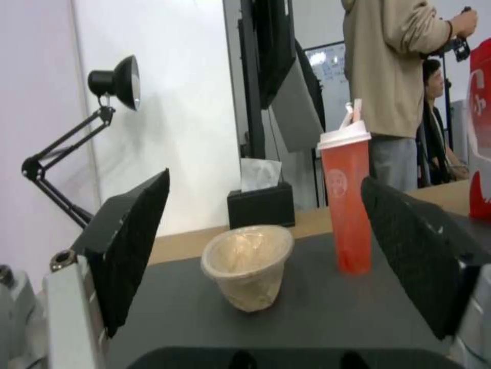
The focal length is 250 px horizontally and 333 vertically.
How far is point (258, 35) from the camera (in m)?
1.017
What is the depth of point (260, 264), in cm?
46.1
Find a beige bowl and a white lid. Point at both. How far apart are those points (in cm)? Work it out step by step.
Beige bowl: pixel (244, 259), depth ≈ 47.2 cm
White lid: pixel (353, 134), depth ≈ 39.6 cm
Gap across the image ≈ 24.1 cm
Depth gap = 47.2 − 39.6 = 7.6 cm
Total distance = √(gap across the image² + depth gap²) = √(24.1² + 7.6²) = 25.3 cm
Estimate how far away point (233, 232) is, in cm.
49.8
